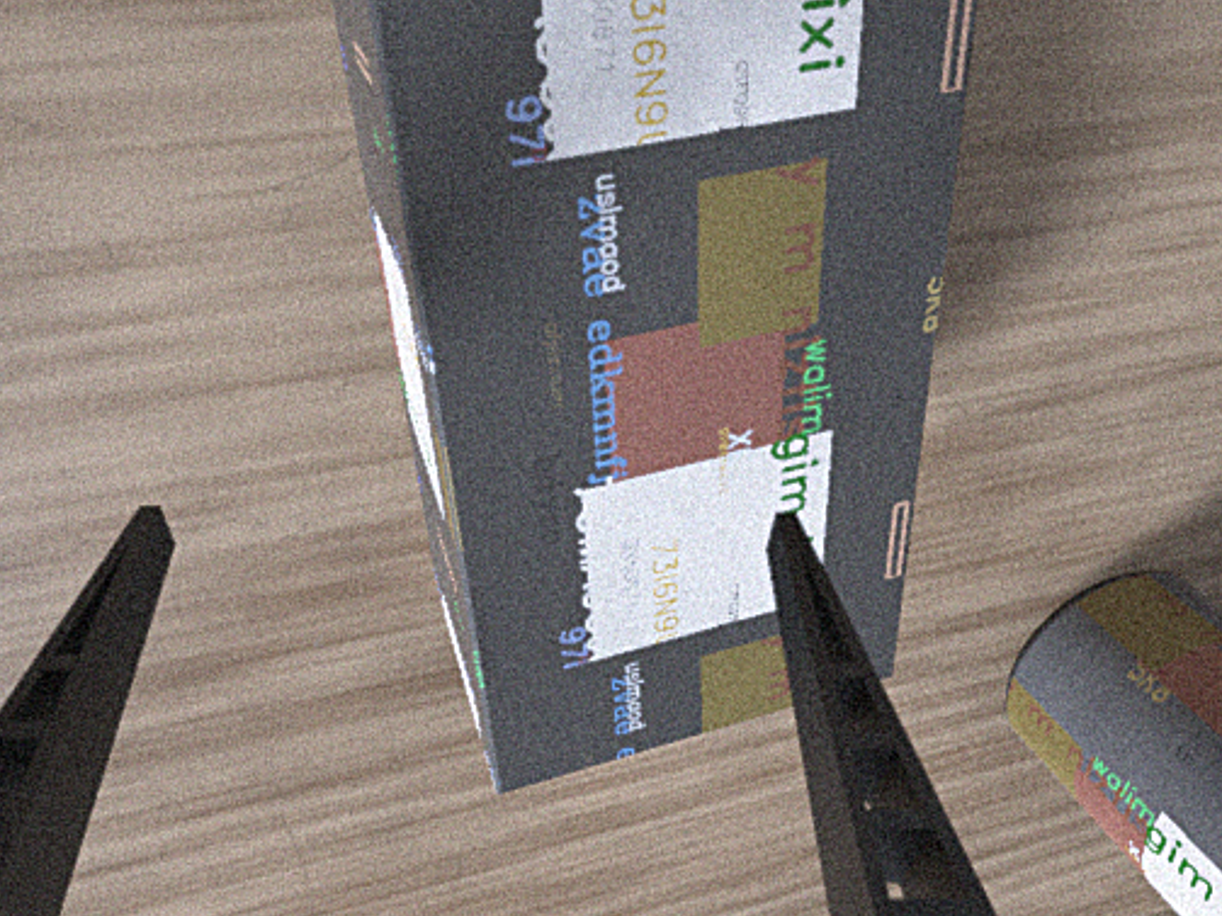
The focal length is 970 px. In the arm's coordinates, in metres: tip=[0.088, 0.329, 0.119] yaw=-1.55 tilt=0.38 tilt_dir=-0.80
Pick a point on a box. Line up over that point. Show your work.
Box: at (662, 232)
Where the gripper would land: (380, 282)
Error right in the image ~ 0.034 m
Error up in the image ~ 0.029 m
Image right, in the arm's axes = (cos(yaw), sin(yaw)) = (cos(-1.55), sin(-1.55)) = (0.021, -1.000)
Image up, in the arm's axes = (-sin(yaw), cos(yaw)) = (1.000, 0.021)
Move = error right * image right + error up * image up = 0.034 * (0.021, -1.000) + 0.029 * (1.000, 0.021) = (0.030, -0.033) m
New position = tip + move = (0.088, 0.329) + (0.030, -0.033) = (0.118, 0.296) m
Distance to move = sqrt(0.030**2 + (-0.033)**2) = 0.045 m
Already lined up (within 0.02 m)? 0.045 >= 0.02, so no
